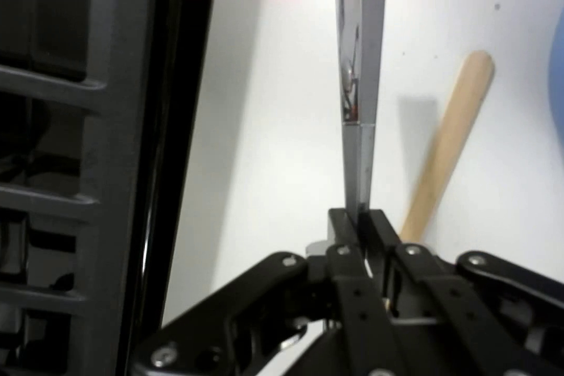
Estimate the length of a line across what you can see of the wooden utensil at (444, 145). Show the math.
Physical size ≈ 1.7 cm
Edges: (433, 141), (461, 152)
Size in the image = √((461 - 433)² + (152 - 141)²) = 30 px
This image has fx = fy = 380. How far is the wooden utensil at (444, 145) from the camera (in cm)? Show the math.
Depth = focal length × physical size / size in the image = 380 × 1.7 / 30 = 21.5 cm
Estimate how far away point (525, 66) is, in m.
0.200
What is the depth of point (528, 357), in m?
0.074
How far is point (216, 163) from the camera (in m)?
0.207
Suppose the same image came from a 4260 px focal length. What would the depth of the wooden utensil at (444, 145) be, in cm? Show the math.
Depth = focal length × physical size / size in the image = 4260 × 1.7 / 30 = 241.4 cm
